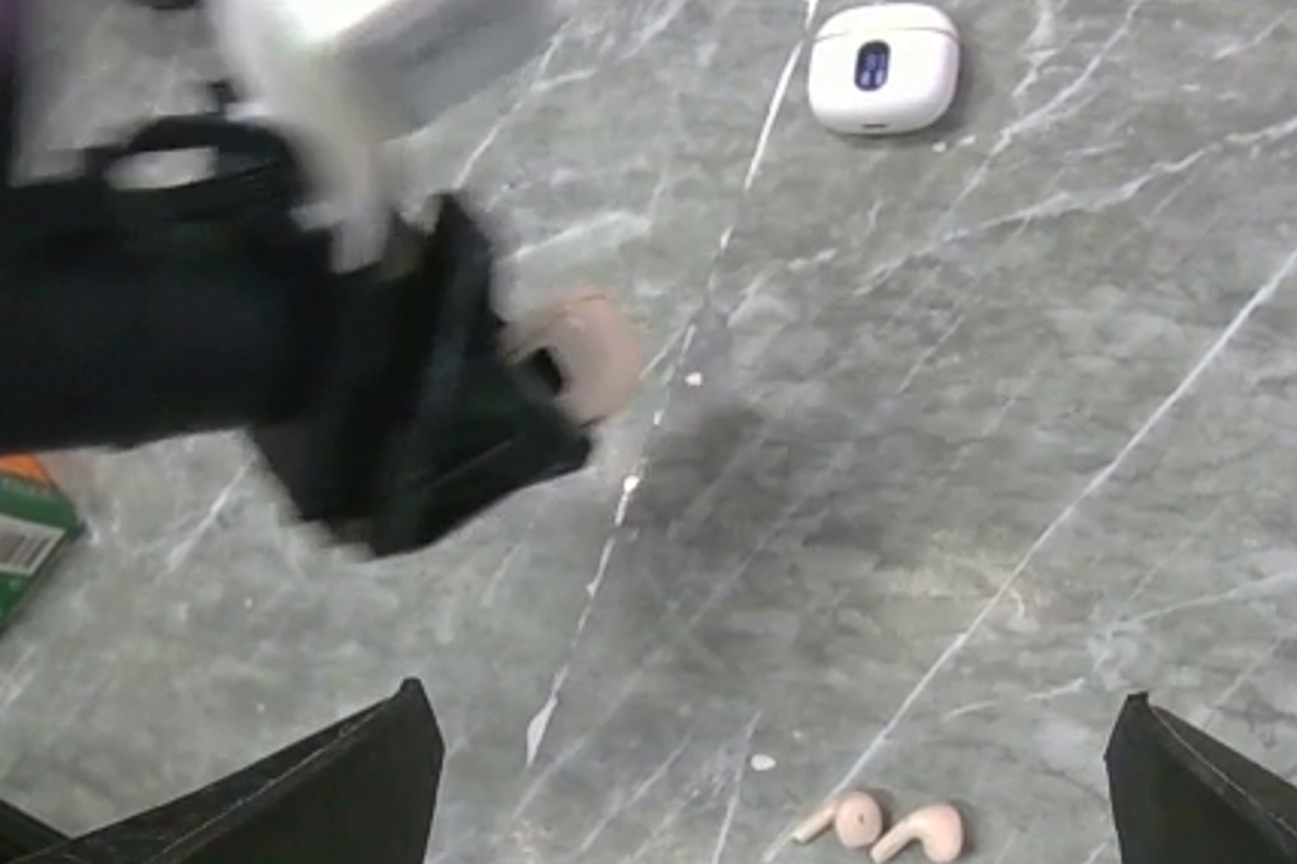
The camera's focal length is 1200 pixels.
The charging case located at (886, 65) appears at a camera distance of 41 cm.
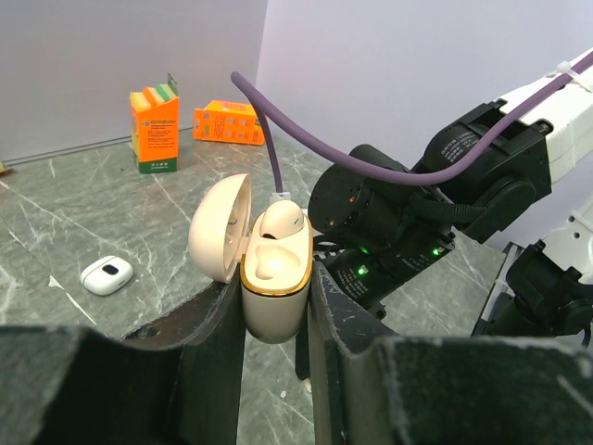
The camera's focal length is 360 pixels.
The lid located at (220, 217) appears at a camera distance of 11 cm.
